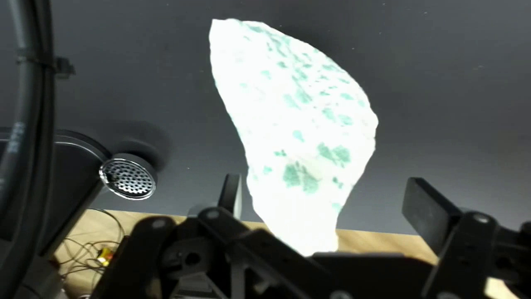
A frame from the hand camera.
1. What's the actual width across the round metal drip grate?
89 mm
